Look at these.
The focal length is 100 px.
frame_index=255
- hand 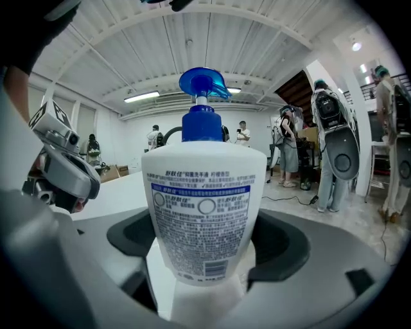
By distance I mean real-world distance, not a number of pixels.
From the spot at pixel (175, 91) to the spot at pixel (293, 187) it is 4.00 m.
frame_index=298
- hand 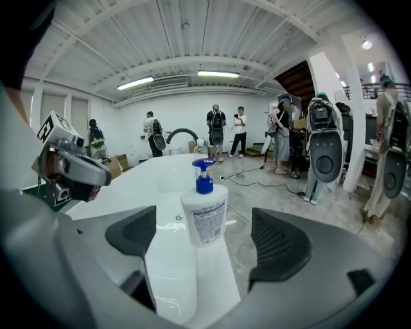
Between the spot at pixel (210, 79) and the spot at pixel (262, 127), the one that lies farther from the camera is the spot at pixel (262, 127).
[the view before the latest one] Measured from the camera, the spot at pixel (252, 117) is 3.86 m away.
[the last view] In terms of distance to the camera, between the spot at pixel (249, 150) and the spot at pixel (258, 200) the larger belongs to the spot at pixel (249, 150).
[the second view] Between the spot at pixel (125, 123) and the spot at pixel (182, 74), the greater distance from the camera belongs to the spot at pixel (125, 123).
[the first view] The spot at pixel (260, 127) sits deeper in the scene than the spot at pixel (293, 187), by 2.48 m.
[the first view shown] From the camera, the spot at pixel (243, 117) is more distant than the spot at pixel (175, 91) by 1.18 m.
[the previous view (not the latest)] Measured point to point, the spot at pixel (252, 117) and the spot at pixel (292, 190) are 3.59 m apart.
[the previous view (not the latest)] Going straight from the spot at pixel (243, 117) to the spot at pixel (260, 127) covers 0.93 m.
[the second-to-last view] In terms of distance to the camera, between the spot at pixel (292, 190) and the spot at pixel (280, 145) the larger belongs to the spot at pixel (280, 145).
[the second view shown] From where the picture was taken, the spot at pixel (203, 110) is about 3.57 m away.
